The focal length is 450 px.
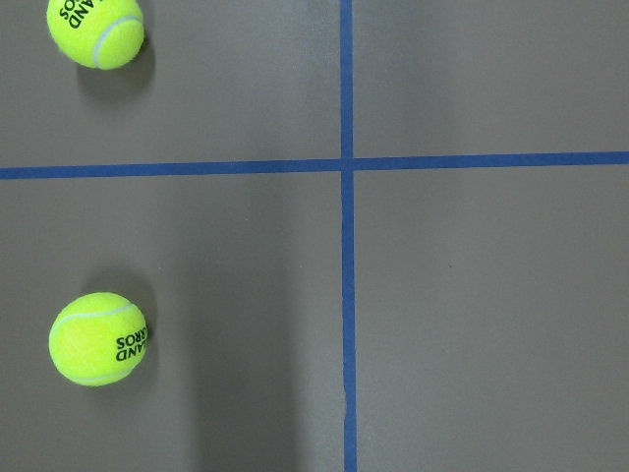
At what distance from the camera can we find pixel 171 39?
0.386 m

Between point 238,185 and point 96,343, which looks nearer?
point 96,343

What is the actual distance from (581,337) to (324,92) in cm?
28.5

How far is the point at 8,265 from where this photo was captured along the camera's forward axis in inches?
15.34

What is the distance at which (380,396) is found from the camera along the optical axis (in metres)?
0.368

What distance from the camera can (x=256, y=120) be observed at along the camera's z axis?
0.379 metres

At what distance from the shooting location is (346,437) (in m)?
0.368

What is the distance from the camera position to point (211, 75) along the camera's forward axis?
38.3 cm

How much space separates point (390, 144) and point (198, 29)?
0.623 feet

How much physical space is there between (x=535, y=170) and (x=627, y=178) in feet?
0.237

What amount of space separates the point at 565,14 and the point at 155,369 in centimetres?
44.5

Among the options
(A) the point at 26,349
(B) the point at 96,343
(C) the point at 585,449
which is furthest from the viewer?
(A) the point at 26,349

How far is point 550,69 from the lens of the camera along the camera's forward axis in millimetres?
365

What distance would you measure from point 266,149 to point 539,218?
0.747 feet

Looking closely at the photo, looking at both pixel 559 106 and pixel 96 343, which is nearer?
pixel 96 343

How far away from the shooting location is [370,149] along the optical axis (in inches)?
14.67

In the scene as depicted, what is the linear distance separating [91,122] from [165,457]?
29.0 cm

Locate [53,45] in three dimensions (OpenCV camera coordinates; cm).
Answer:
(-22.7, -16.4, 39.2)

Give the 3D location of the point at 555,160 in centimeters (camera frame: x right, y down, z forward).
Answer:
(19.3, -5.9, 36.2)

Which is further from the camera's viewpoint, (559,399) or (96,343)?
(559,399)

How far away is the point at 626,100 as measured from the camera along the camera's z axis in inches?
14.21

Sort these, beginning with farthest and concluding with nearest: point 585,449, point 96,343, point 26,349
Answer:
point 26,349 > point 585,449 > point 96,343

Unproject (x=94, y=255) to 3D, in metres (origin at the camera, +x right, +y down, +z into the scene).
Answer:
(-0.187, 0.018, 0.385)
